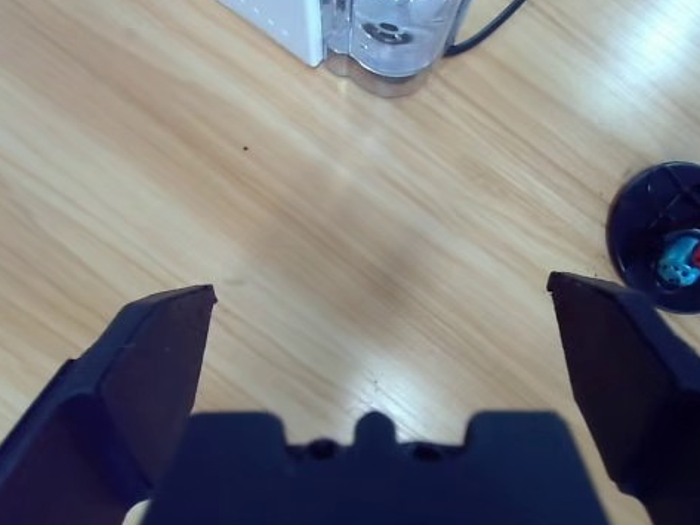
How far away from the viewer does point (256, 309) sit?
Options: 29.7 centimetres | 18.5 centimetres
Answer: 29.7 centimetres
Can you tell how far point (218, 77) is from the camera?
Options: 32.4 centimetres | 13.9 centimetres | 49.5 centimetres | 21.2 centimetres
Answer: 32.4 centimetres
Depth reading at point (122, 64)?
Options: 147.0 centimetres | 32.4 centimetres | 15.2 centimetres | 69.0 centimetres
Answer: 32.4 centimetres
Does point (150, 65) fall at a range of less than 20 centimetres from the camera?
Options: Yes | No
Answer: No
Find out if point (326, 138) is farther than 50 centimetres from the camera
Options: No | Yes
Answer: No
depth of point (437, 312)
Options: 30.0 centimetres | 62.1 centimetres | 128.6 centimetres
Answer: 30.0 centimetres
